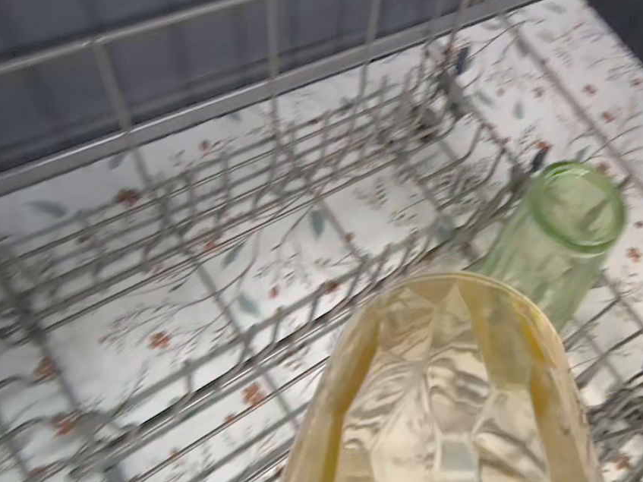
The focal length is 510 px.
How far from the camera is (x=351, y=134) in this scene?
0.526 m

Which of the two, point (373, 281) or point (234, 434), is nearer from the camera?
point (234, 434)

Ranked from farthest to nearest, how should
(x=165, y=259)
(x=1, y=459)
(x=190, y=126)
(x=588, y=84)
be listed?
(x=588, y=84)
(x=190, y=126)
(x=165, y=259)
(x=1, y=459)

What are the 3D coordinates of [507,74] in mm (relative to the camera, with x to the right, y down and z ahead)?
(218, -179, 589)

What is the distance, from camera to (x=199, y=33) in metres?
0.509

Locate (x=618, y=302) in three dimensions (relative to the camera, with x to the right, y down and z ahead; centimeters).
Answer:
(29.4, 5.4, 45.6)

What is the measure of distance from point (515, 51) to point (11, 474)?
60.9 centimetres

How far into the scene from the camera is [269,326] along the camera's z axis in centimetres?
43.0

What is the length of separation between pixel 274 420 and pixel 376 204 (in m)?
0.209

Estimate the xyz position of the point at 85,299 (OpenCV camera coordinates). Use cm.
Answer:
(-17.2, 4.6, 43.6)

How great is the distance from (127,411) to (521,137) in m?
0.448

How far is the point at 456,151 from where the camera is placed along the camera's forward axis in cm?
53.3

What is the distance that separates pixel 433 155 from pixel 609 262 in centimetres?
20.8

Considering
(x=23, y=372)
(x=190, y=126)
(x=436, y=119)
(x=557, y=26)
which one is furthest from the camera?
(x=557, y=26)

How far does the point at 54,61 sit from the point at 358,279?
27.7 centimetres

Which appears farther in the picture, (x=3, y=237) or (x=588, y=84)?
(x=588, y=84)

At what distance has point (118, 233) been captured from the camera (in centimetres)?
46.3

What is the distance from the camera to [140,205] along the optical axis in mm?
479

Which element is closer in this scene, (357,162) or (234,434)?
(234,434)

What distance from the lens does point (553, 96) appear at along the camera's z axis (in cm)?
58.1

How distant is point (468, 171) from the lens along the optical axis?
521mm

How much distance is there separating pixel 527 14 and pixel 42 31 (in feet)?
1.678

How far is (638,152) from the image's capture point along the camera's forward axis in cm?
55.1
